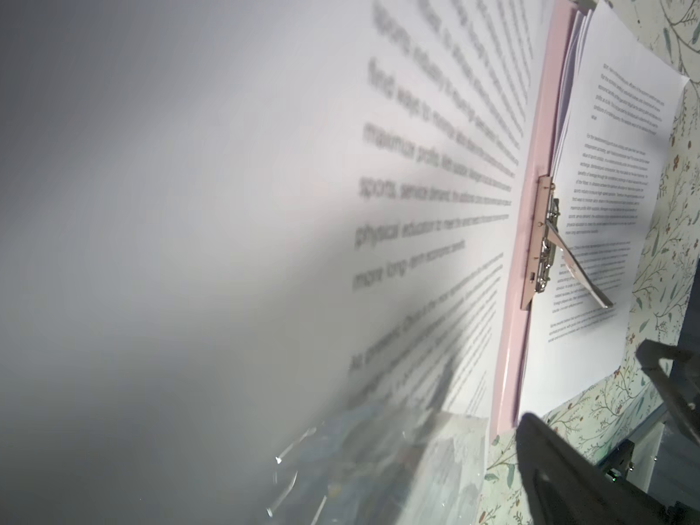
<question>If I poke the pale pink folder on its left side, will it slide toward the centre of the photo?</question>
<answer>No</answer>
<question>To centre the pale pink folder in the shot, which way should the camera pan, right or left?</question>
<answer>Right</answer>
